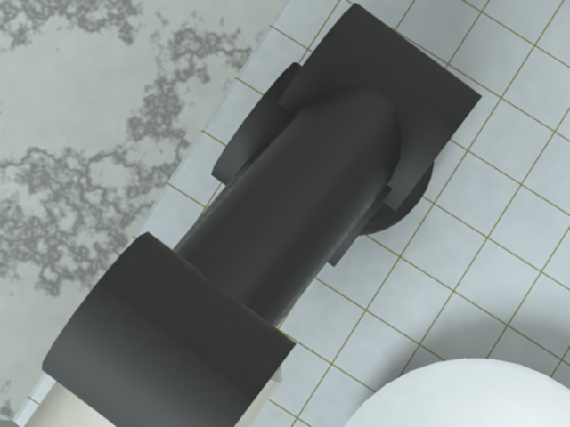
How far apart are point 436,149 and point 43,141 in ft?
2.999

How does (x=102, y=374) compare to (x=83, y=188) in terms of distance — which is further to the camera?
(x=83, y=188)

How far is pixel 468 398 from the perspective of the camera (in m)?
0.833

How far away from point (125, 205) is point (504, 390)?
0.721m

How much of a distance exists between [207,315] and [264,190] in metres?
0.068

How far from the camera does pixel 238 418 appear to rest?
0.524 metres

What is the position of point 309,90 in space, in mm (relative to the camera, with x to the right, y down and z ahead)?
(9, -44, 640)

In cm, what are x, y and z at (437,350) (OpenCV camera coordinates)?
(7.2, 6.5, 84.6)

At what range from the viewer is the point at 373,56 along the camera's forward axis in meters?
0.639

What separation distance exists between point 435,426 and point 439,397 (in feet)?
0.050

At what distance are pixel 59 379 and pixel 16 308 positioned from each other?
3.178ft

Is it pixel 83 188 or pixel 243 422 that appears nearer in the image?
pixel 243 422

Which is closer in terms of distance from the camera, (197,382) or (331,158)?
(197,382)

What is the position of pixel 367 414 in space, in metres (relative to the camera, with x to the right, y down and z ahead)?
(0.038, 0.092, 0.825)

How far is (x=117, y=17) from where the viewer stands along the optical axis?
4.986ft

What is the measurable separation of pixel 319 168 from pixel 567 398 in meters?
0.274

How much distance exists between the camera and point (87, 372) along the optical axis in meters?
0.531

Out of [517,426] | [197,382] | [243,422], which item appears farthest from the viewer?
[517,426]

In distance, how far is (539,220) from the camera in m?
0.851

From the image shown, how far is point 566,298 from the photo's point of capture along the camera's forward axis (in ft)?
2.784

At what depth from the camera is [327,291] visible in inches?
33.41

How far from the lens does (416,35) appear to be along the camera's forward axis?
858 millimetres

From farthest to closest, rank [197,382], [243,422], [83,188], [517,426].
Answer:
[83,188]
[517,426]
[243,422]
[197,382]
